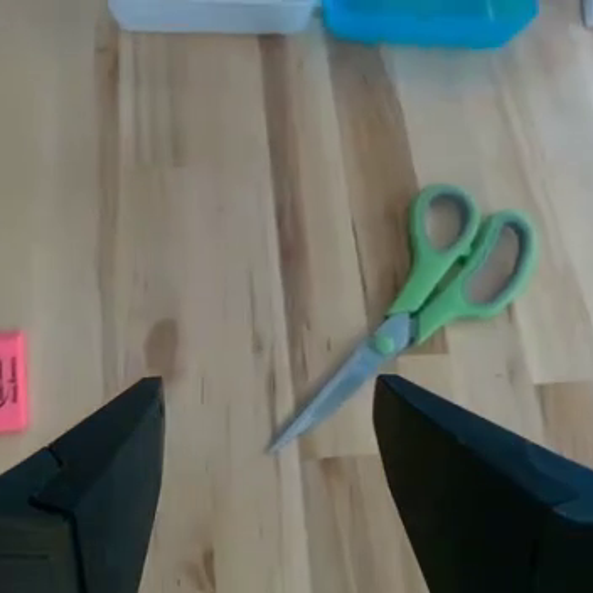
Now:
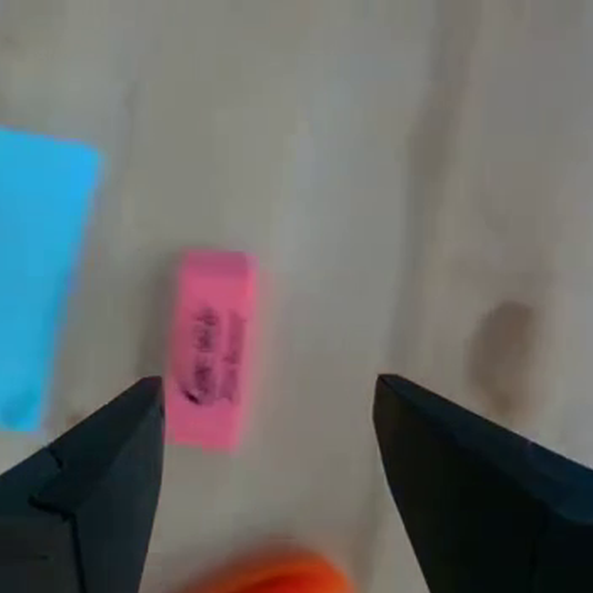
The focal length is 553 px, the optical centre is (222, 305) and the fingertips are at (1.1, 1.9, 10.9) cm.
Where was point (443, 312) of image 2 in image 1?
[127, 333]
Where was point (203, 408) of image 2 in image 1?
[0, 409]
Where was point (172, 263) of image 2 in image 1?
out of view
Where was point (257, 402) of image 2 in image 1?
[32, 399]
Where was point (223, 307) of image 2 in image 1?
[5, 356]
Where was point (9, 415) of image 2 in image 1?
out of view
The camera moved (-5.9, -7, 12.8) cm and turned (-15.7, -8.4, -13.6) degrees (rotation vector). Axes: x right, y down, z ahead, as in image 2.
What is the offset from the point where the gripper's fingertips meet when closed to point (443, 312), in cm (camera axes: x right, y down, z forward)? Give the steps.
In image 1: (127, 333)
Lens distortion: small
Without the rotation = (127, 333) rotated by (15.7, 8.4, 13.6) degrees = (221, 167)
Disparity in x = 221 − 443 = -222 px
Pixels from centre = 221 − 222 = -1 px
Depth = (focal length × move right − pixels from centre × move ahead) / disparity = (553 × (-5.9) − (-1) × 12.8) / (-222) = (-3262.7 − (-12.8)) / (-222) = -3249.9 / (-222) = 14.6 cm
Right of the camera = (x − centre x) × depth / focal length = (443 − 222) × 14.6 / 553 = 5.8 cm
Down from the camera = (y − centre y) × depth / focal length = (312 − 305) × 14.6 / 553 = 0.2 cm
From the fingertips = (right, down, depth) − fingertips = (5.8, 0.2, 14.6) − (1.1, 1.9, 10.9) = (4.7, -1.7, 3.7) cm
Between the fingers? no
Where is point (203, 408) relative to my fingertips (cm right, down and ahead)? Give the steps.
In image 1: (0, 409)
Lens distortion: small
Without the rotation = (0, 409) rotated by (15.7, 8.4, 13.6) degrees = (90, 213)
Disparity in y = 213 − 408 = -195 px
Pixels from centre = 213 − 305 = -92 px
Depth = (focal length × move down − pixels from centre × move ahead) / disparity = (553 × (-7) − (-92) × 12.8) / (-195) = (-3871 − (-1177.6)) / (-195) = -2693.4 / (-195) = 13.8 cm
Right of the camera = (x − centre x) × depth / focal length = (203 − 222) × 13.8 / 553 = -0.5 cm
Down from the camera = (y − centre y) × depth / focal length = (408 − 305) × 13.8 / 553 = 2.6 cm
From the fingertips = (right, down, depth) − fingertips = (-0.5, 2.6, 13.8) − (1.1, 1.9, 10.9) = (-1.6, 0.7, 2.9) cm
Between the fingers? no
